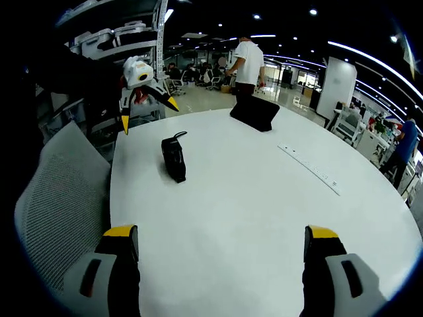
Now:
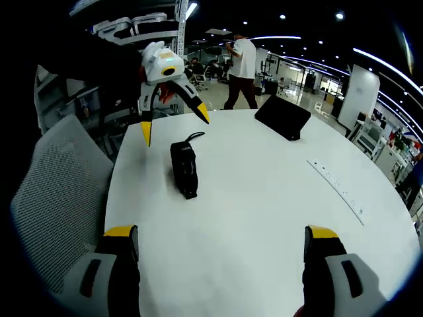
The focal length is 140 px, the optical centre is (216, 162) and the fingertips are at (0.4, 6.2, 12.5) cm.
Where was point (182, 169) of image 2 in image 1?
[172, 158]
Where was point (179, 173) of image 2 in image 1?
[170, 162]
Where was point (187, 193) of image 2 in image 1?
[178, 178]
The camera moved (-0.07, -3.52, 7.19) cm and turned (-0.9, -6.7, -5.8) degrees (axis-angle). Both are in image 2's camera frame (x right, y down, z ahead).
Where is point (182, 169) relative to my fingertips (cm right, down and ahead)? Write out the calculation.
Same point in image 1: (172, 158)
Lens distortion: small
With the camera's turn undone = (172, 158) rotated by (0.9, 6.7, 5.8) degrees = (190, 152)
Parallax in y = 152 − 169 = -17 px
Pixels from centre = 152 − 162 = -10 px
Depth = (focal length × move down − pixels from centre × move ahead) ÷ parallax = (140 × (-3.52) − (-10) × 7.19) ÷ (-17) = (-492.8 − (-71.9)) ÷ (-17) = -420.9 ÷ (-17) = 24.8 cm
Right of the camera ≈ -6.3 cm
Down from the camera ≈ 1.3 cm
Offset = (right, down, depth) − fingertips = (-6.3, 1.3, 24.8) − (0.4, 6.2, 12.5) = (-6.7, -4.9, 12.3) cm
Between the fingers? no
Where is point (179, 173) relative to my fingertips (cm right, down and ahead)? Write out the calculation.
Same point in image 1: (170, 162)
Lens distortion: small
With the camera's turn undone = (170, 162) rotated by (0.9, 6.7, 5.8) degrees = (188, 156)
Parallax in y = 156 − 173 = -17 px
Pixels from centre = 156 − 162 = -6 px
Depth = (focal length × move down − pixels from centre × move ahead) ÷ parallax = (140 × (-3.52) − (-6) × 7.19) ÷ (-17) = (-492.8 − (-43.14)) ÷ (-17) = -449.66 ÷ (-17) = 26.5 cm
Right of the camera ≈ -7.3 cm
Down from the camera ≈ 2.2 cm
Offset = (right, down, depth) − fingertips = (-7.3, 2.2, 26.5) − (0.4, 6.2, 12.5) = (-7.7, -4.0, 14.0) cm
Between the fingers? no
